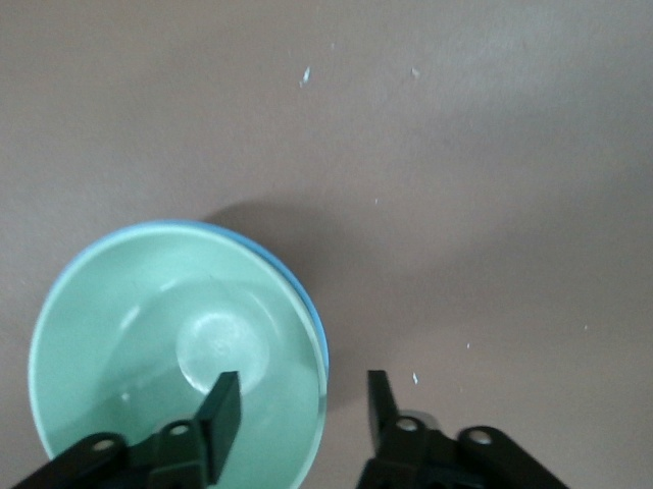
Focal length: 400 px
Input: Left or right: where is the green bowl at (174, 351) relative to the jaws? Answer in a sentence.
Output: Measured against the claw, the green bowl at (174, 351) lies left.
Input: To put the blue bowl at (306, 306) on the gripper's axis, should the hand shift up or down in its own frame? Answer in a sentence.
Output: In the tool frame, the vertical direction toward the blue bowl at (306, 306) is up.
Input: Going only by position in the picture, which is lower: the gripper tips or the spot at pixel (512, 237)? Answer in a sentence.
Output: In the picture, the gripper tips appear lower than the spot at pixel (512, 237).
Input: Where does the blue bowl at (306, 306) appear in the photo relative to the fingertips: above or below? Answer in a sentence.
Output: The blue bowl at (306, 306) appears above the fingertips in the photo.
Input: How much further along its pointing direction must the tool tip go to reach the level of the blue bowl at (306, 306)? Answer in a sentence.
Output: Ignoring sideways offset, the blue bowl at (306, 306) is ahead of the fingertips along the gripper's pointing direction by 0.5 in.
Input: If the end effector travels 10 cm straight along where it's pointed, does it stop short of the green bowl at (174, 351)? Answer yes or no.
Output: No.
